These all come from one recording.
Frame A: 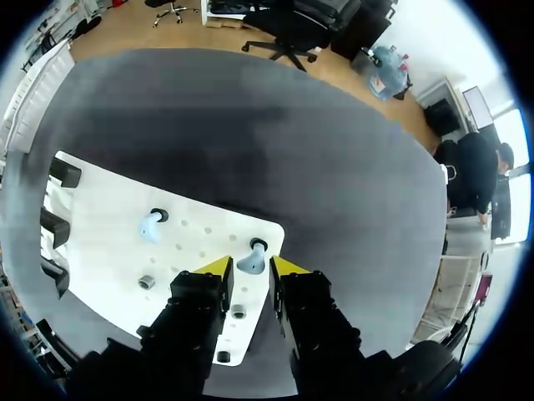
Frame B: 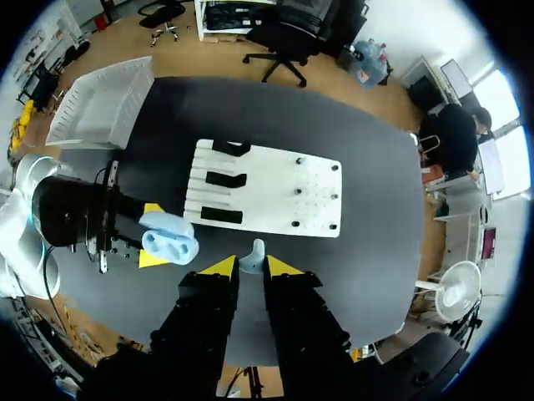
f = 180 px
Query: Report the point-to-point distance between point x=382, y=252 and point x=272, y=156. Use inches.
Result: 13.7
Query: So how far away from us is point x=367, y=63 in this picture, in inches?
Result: 45.2
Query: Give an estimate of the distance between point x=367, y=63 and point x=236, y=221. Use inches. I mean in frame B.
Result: 78.2
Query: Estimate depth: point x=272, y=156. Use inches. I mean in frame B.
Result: 13.0
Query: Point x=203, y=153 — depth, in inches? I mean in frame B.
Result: 12.3
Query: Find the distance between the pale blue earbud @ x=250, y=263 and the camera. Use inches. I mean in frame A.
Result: 3.9
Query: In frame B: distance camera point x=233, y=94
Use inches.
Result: 13.9
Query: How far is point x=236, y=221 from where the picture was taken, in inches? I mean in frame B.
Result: 10.6
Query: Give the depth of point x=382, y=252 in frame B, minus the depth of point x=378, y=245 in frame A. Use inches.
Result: 6.8
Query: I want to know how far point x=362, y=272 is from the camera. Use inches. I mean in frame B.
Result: 12.6
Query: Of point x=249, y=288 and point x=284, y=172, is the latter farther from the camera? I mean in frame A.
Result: yes
